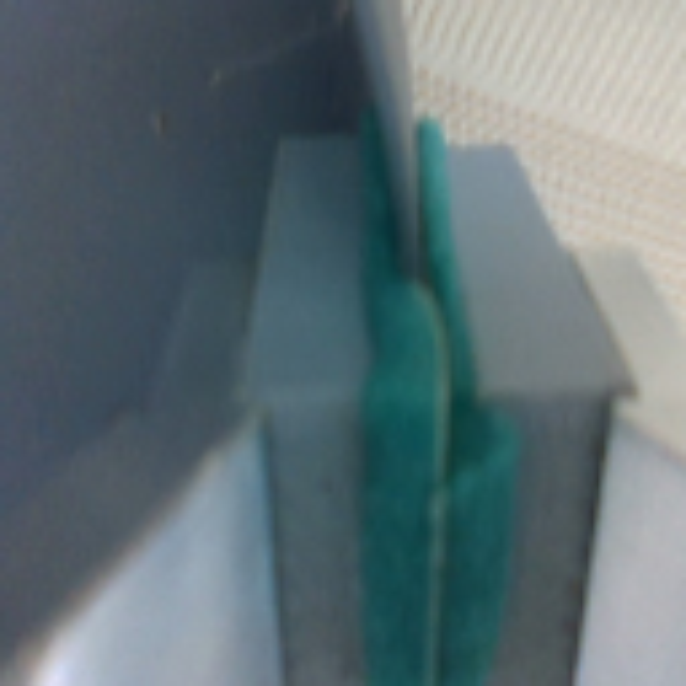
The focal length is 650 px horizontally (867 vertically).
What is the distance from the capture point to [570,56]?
0.10 metres

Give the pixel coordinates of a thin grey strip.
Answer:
(393,109)

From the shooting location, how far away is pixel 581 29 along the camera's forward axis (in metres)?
0.10

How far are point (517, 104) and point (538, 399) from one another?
5.6 cm

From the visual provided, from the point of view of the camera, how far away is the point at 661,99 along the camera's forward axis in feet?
0.34

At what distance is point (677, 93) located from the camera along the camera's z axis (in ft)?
0.34

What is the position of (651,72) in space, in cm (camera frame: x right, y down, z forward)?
(4.8, -3.2, 10.1)

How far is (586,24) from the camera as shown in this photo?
0.323 ft

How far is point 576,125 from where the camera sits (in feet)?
0.34

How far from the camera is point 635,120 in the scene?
0.10 metres

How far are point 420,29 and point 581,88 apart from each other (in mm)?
26

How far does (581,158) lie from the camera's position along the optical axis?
10.5 centimetres

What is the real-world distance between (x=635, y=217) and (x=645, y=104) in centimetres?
1.4

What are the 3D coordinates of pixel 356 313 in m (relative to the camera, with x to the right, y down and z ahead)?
(0.001, -0.003, 0.065)
